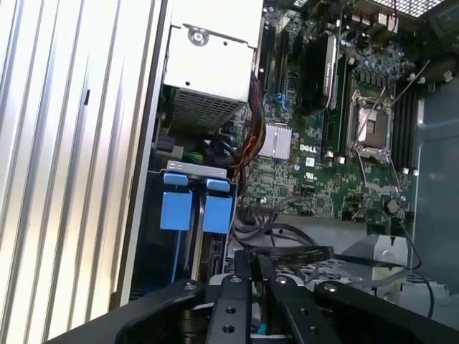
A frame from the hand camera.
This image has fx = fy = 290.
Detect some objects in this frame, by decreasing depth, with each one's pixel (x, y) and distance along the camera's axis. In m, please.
- black RAM slot: [404, 110], 0.444 m
- metal CPU socket: [372, 127], 0.424 m
- black RAM slot: [346, 99], 0.407 m
- black RAM slot: [326, 130], 0.394 m
- green motherboard: [309, 183], 0.392 m
- black RAM slot: [282, 54], 0.385 m
- black RAM slot: [268, 40], 0.377 m
- silver heatsink: [277, 145], 0.371 m
- silver heatsink: [193, 110], 0.247 m

